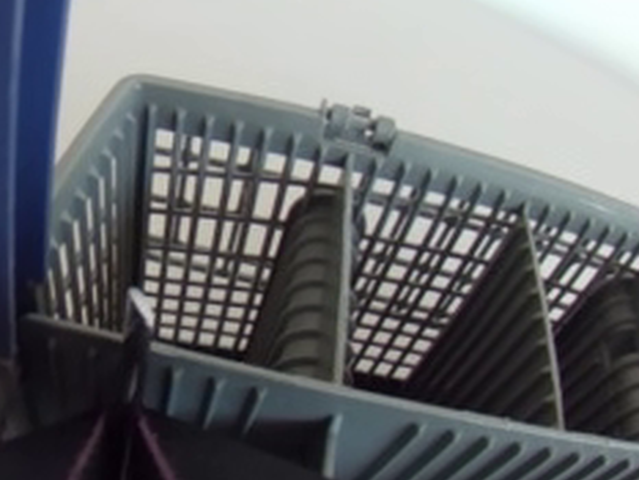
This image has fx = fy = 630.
What depth would a depth sensor at the camera report for the spot at (475, 28)? [centimetres] Roughly 50.8 cm from the viewpoint.
For this image, determine the depth of the spot at (108, 26). [centimetres] The depth is 37.3 cm.
how far the spot at (415, 149) from the spot at (632, 171)
[centimetres] 32.2 cm or so.
is the spot at (607, 116) nearer to camera compared to the spot at (415, 149) no
